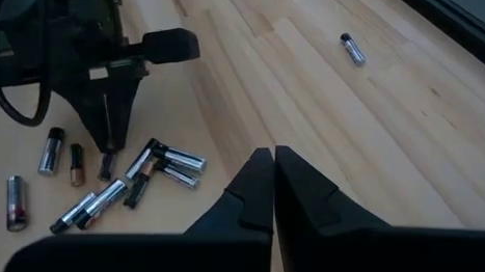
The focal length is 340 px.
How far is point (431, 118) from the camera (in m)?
0.300
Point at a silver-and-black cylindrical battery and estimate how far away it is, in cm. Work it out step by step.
Position in the image: (56, 133)
Endpoints: (45, 176), (56, 128)
Span in the image = sqrt((56 - 45)^2 + (176 - 128)^2) = 49 px
Real span: about 5.0 cm
Depth = focal length * real span / span in the image = 340 * 5.0 / 49 = 34.7 cm
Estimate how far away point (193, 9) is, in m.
0.445
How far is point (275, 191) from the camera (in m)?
0.082
